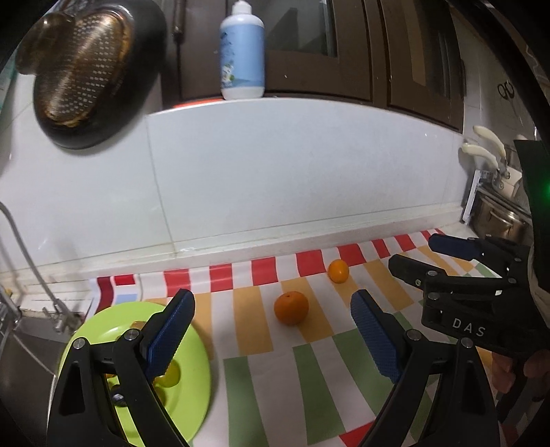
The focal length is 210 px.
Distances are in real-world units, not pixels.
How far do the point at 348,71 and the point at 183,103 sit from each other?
0.937 ft

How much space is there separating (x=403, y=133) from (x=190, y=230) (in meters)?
0.387

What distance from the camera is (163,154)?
0.229 m

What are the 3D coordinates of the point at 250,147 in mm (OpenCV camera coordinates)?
(-28, -110, 254)

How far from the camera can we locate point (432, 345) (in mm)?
56

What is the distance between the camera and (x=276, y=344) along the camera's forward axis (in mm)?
217

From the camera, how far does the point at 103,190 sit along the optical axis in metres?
0.224

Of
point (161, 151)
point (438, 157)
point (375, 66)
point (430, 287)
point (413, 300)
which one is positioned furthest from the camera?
point (438, 157)

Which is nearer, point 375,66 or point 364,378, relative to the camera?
point 364,378

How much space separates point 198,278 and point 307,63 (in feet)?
1.267

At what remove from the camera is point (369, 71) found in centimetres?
28.0

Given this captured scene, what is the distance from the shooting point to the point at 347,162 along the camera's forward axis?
29.6 cm

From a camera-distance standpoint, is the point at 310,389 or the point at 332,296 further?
the point at 332,296

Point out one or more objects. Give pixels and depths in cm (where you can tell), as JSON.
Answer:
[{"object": "dark pan", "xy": [86, 72]}, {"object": "striped cloth", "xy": [261, 361], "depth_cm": 19.8}, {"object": "smaller orange", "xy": [338, 271], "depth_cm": 28.7}, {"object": "blue bottle", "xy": [242, 52]}]

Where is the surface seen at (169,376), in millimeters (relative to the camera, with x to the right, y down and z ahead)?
(-103, 142, 157)

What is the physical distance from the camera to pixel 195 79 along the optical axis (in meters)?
0.239

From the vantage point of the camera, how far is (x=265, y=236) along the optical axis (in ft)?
1.062

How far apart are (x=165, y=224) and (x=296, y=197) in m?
0.195
